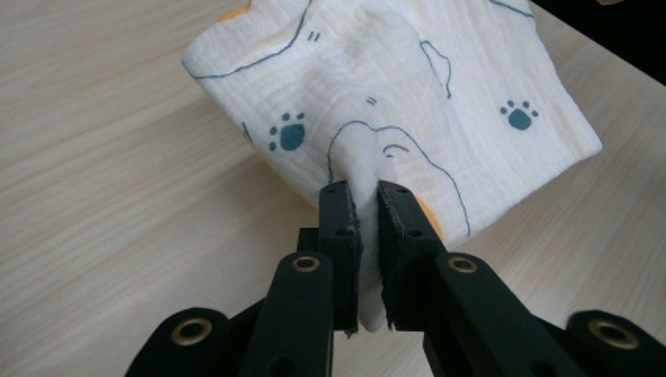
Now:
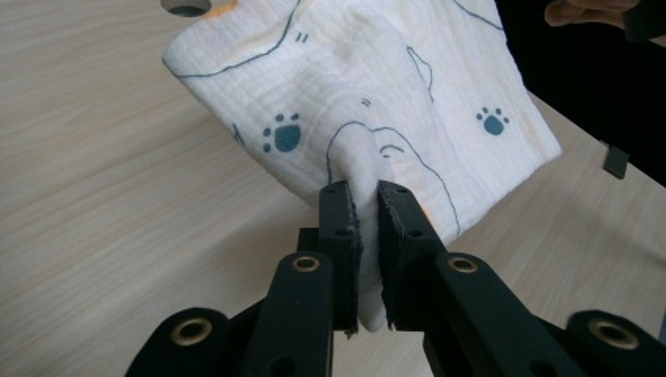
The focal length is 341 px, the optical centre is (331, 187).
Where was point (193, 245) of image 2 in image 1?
[171, 233]
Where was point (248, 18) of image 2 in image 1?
moved
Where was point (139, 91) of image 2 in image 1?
[118, 52]
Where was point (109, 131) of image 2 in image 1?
[80, 97]
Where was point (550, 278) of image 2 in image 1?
[630, 280]
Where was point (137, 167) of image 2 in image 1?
[110, 139]
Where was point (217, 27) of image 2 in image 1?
moved
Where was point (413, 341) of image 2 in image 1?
hidden
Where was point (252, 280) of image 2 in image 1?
[240, 277]
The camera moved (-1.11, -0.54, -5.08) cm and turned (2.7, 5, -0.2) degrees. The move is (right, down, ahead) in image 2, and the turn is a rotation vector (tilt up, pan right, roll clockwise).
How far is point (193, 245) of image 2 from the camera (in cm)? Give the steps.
Same point in image 1: (171, 233)
Lens distortion: small
With the camera's turn undone = (171, 233) rotated by (-2.7, -5, 0.2) degrees = (131, 251)
Parallax in x = 131 - 193 = -62 px
Pixels from centre = 131 - 331 = -200 px
Depth = (focal length * move right - pixels from centre * move ahead) / parallax = (341 * (-1.11) - (-200) * (-5.08)) / (-62) = (-378.51 - 1016) / (-62) = -1394.51 / (-62) = 22.5 cm
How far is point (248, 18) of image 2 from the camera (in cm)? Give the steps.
Same point in image 1: it moved, so can't triangulate
Depth: about 13.3 cm
